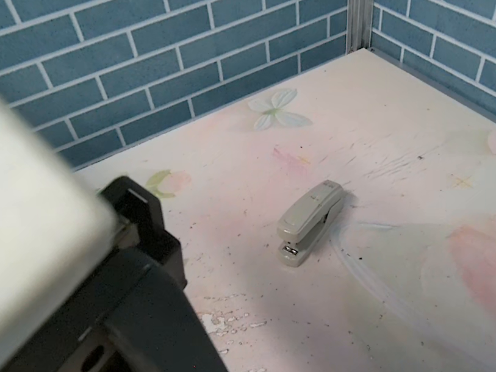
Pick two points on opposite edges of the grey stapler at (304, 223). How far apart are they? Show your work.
Real size: about 10.0 cm
Edges: (280, 256), (335, 182)
Apparent size = sqrt((335 - 280)^2 + (256 - 182)^2) = 92 px
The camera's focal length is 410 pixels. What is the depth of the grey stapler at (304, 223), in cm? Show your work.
Depth = focal length * real size / apparent size = 410 * 10.0 / 92 = 44.6 cm
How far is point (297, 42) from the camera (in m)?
0.73
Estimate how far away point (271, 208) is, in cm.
50.8
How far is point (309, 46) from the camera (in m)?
0.75
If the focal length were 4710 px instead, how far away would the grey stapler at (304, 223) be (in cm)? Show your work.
Depth = focal length * real size / apparent size = 4710 * 10.0 / 92 = 512.0 cm
